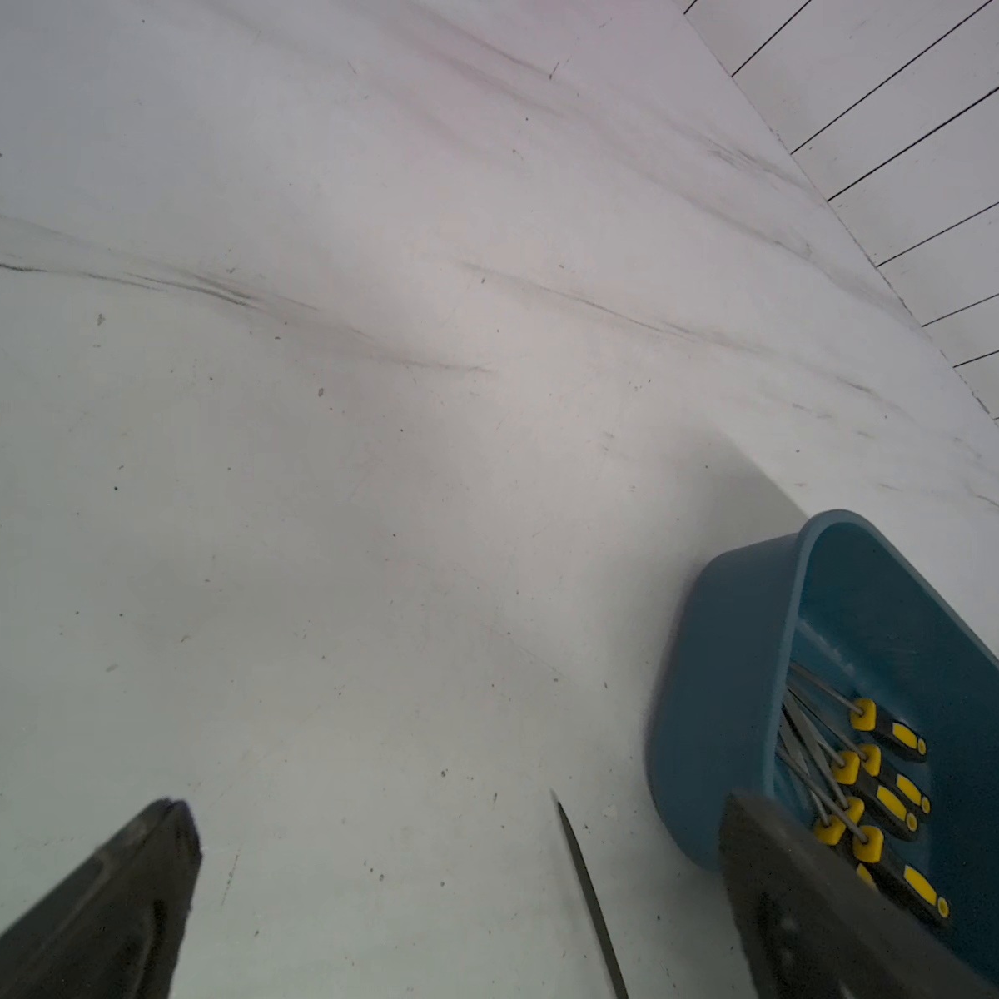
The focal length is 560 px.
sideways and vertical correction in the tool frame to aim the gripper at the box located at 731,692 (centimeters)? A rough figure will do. It's 12 centimeters to the right and 8 centimeters down in the gripper's frame.
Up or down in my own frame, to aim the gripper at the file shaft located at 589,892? Move the gripper down.
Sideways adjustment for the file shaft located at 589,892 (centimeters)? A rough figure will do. I'd say 6 centimeters to the right.
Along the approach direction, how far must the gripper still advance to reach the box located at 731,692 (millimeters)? Estimated 106 millimeters.
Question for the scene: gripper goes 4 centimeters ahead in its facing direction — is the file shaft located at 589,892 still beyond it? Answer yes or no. Yes.
